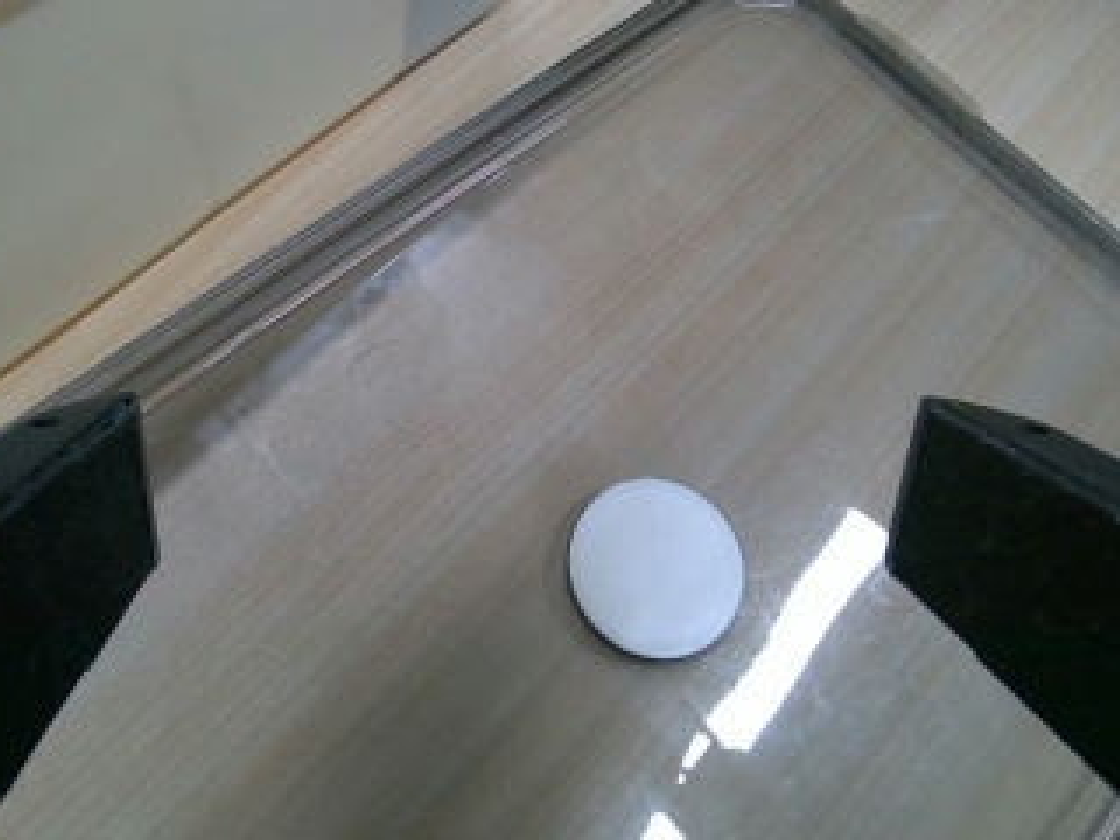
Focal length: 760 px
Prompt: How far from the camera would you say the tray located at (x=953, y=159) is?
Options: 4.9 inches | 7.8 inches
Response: 7.8 inches

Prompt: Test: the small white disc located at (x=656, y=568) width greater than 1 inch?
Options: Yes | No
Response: Yes

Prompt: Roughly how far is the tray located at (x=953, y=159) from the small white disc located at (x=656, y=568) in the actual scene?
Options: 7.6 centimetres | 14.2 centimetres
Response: 14.2 centimetres

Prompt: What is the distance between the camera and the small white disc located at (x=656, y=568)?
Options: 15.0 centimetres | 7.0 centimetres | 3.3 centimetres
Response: 15.0 centimetres

